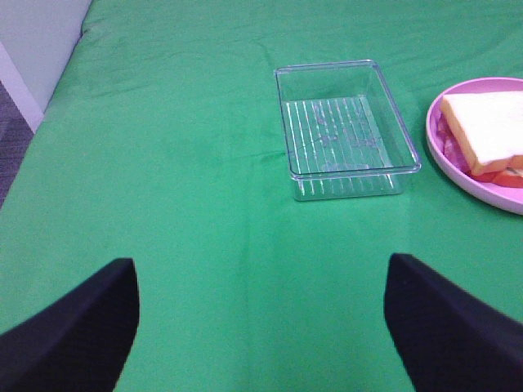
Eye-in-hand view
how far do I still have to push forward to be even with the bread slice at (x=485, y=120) 34.2 cm
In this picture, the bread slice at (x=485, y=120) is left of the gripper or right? right
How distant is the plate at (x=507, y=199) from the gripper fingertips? 37.8 cm
